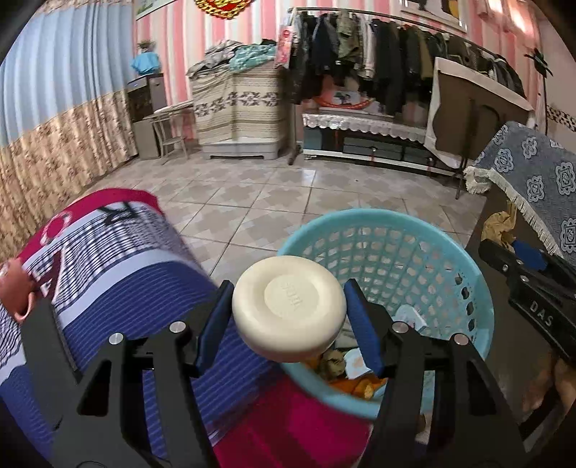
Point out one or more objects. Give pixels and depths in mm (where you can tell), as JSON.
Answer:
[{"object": "bed", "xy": [118, 287], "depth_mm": 172}, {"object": "pink cup", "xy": [14, 287]}, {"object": "blue basket", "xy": [464, 259], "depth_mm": 208}, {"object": "round cream lid", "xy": [288, 309], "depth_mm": 97}]

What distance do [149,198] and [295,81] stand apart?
1.41 meters

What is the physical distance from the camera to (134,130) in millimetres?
2045

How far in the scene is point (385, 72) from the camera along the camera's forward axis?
45.72 inches

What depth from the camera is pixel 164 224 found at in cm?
33.9

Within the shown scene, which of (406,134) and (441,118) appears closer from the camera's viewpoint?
(441,118)

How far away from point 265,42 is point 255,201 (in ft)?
5.05

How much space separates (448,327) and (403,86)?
163.5 cm

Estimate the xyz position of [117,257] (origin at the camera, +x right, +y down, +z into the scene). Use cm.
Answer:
(-19.8, 3.3, 20.1)

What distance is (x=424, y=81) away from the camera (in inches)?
44.42

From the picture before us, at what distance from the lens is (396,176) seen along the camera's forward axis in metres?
1.61

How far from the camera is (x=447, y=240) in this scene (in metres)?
0.23

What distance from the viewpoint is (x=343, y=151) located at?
5.726ft

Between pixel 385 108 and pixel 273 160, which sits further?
pixel 273 160

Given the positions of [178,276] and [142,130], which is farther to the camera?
[142,130]

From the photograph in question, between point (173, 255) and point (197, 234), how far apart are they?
88.6cm

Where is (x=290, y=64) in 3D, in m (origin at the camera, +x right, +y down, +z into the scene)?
(0.020, -1.198, 1.304)

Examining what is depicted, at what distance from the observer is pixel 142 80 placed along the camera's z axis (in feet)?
5.47
